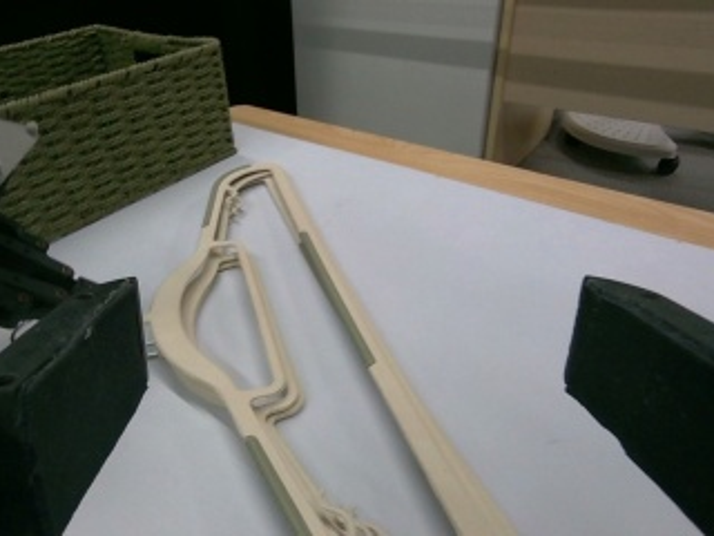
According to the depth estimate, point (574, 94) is 136 centimetres from the camera.
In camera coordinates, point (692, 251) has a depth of 37 centimetres.
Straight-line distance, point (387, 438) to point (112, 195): 35 centimetres.
